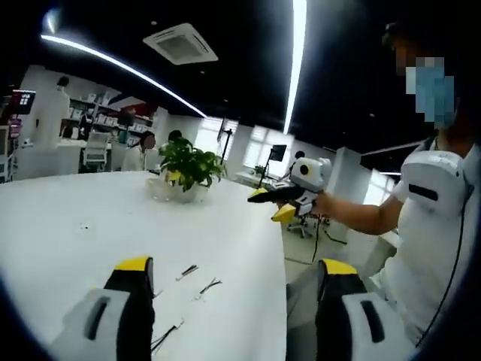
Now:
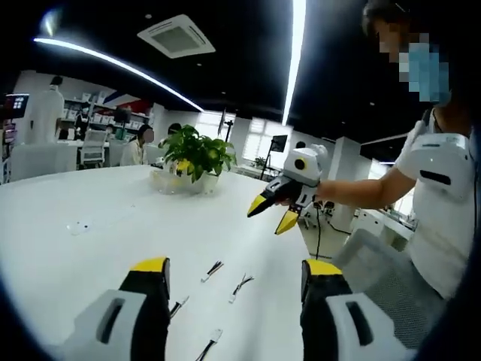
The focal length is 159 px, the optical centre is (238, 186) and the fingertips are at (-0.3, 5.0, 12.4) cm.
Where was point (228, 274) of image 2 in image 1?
[200, 276]
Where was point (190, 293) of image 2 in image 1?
[163, 288]
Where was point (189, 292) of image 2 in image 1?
[163, 287]
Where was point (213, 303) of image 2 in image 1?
[182, 298]
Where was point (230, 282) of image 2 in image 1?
[200, 283]
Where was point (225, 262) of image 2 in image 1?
[199, 266]
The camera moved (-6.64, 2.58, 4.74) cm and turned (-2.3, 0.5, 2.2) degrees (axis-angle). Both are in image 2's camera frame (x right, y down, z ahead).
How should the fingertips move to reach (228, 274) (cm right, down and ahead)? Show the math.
Same point in image 1: (200, 276)
Lens distortion: too large to triangulate
Depth ≈ 29.9 cm
Right of the camera ≈ -2.1 cm
Down from the camera ≈ 18.5 cm
Offset = (right, down, depth) - fingertips = (-2.1, 18.5, 29.9) - (-0.3, 5.0, 12.4) = (-1.8, 13.5, 17.5) cm
If I closed now, would that point be between the fingertips? no
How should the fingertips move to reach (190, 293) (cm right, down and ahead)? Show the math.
Same point in image 1: (163, 288)
Lens distortion: too large to triangulate
Depth ≈ 21.9 cm
Right of the camera ≈ -8.3 cm
Down from the camera ≈ 18.4 cm
Offset = (right, down, depth) - fingertips = (-8.3, 18.4, 21.9) - (-0.3, 5.0, 12.4) = (-8.0, 13.4, 9.5) cm
If I closed now, would that point be between the fingertips? no
